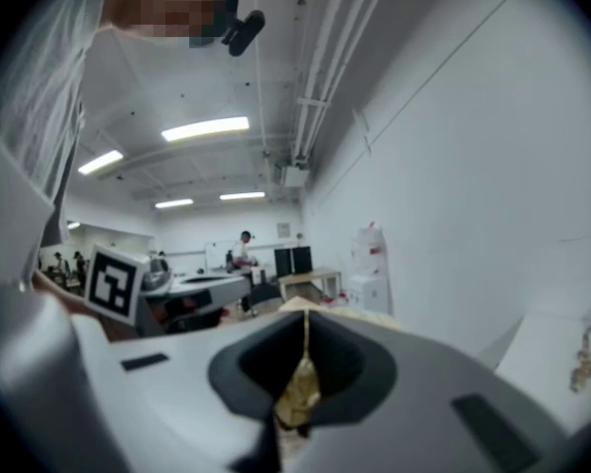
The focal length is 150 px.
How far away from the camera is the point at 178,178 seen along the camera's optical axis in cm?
370.8

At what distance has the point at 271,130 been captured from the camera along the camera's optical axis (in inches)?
108.59

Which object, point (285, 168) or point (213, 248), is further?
point (213, 248)

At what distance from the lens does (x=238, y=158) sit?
134.74 inches

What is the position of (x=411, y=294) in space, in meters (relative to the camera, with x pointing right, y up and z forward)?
(0.918, -0.468, 1.003)

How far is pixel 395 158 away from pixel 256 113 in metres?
2.519

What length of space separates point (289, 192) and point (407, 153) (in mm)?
4460

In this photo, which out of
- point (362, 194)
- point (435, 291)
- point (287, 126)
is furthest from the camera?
point (287, 126)

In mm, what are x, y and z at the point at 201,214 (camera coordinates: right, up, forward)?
(-3281, 766, 5000)

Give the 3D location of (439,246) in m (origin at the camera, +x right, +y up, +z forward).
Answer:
(0.914, -0.064, 0.758)

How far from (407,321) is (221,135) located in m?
3.945

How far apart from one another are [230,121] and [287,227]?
4.105 metres

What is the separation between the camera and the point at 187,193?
4.228m

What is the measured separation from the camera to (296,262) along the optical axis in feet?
8.871

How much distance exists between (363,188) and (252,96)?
2.294 m

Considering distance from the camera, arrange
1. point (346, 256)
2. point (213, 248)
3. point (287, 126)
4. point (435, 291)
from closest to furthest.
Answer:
1. point (435, 291)
2. point (346, 256)
3. point (287, 126)
4. point (213, 248)

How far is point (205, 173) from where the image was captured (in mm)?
3766

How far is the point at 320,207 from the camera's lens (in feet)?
10.807

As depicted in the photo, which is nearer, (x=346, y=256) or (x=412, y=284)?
(x=412, y=284)

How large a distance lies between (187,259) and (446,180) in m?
6.328

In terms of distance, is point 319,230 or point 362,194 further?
point 319,230

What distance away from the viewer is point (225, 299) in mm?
168

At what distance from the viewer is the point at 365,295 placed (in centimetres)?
125.2
